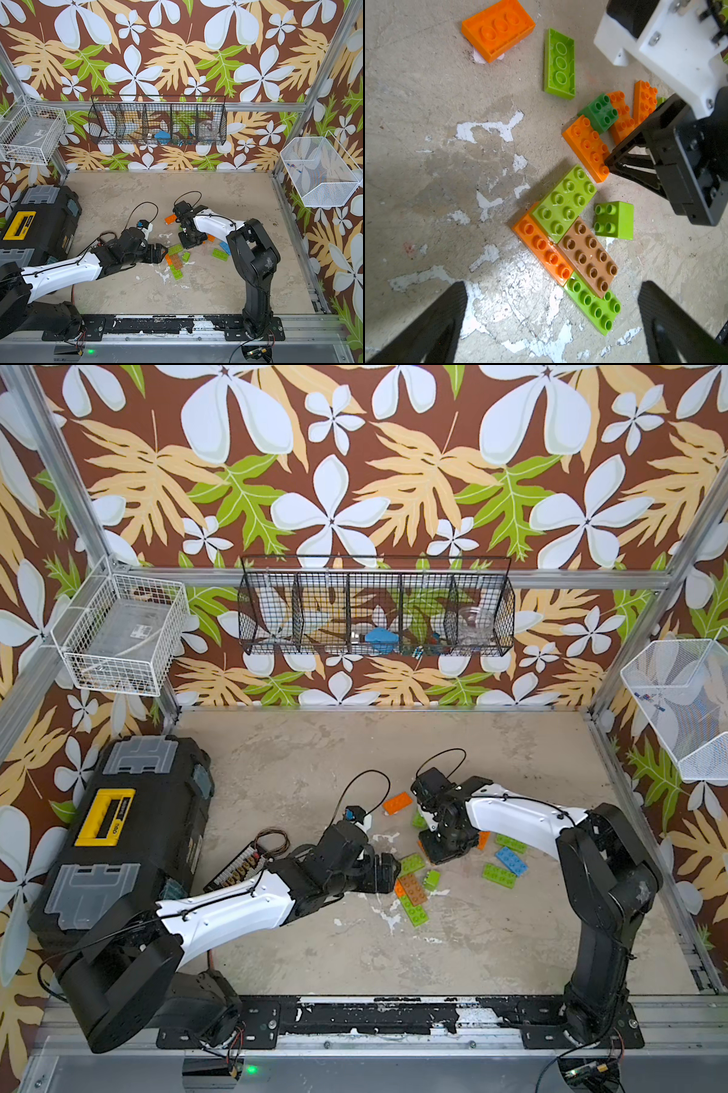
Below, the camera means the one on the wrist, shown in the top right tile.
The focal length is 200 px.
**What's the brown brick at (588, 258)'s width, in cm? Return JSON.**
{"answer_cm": 3.3}

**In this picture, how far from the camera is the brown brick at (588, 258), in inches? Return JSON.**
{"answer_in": 6.8}

